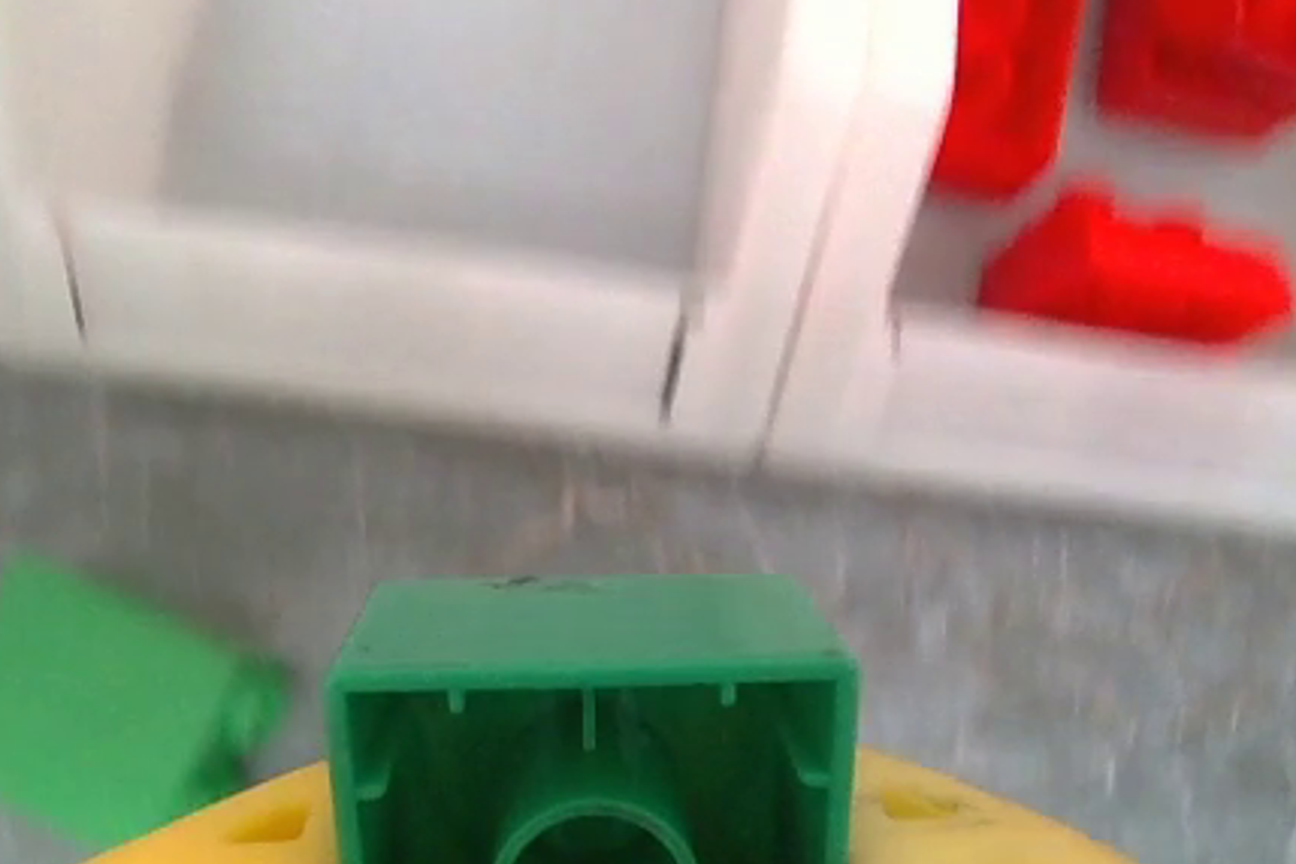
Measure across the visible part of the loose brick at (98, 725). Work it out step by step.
Actual size ≈ 3.3 cm
Opposite edges: (51, 826), (156, 605)
Apparent size = √((156 - 51)² + (826 - 605)²) = 245 px
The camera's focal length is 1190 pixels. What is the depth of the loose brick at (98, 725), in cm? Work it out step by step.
Depth = focal length · actual size / apparent size = 1190 · 3.3 / 245 = 16.0 cm
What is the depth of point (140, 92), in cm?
20.3
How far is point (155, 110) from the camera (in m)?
0.21
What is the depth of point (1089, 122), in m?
0.23
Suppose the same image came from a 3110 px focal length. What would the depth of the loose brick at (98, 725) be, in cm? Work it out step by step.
Depth = focal length · actual size / apparent size = 3110 · 3.3 / 245 = 41.9 cm
